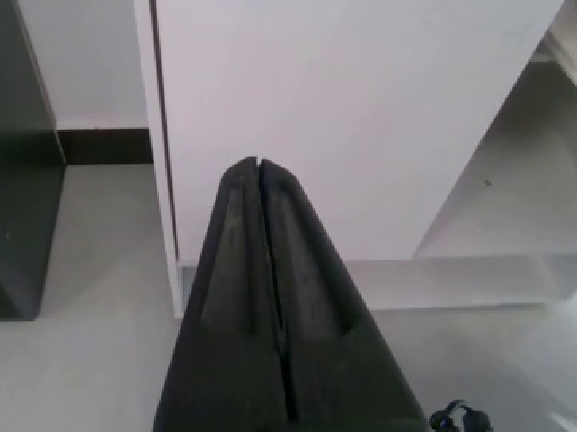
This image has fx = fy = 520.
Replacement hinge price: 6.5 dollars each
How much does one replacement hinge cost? 6.5 dollars
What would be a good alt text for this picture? A black gripper with its fingers closed points toward white furniture in a pale room.
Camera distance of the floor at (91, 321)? 609 millimetres
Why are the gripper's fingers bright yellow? They aren't yellow; they're black.
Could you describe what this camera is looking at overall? The view looks past a black two-fingered gripper toward a piece of white furniture with a door or panel, standing on a pale grey floor. A dark piece of furniture or panel stands at the left edge, and a small black object sits near the bottom right.
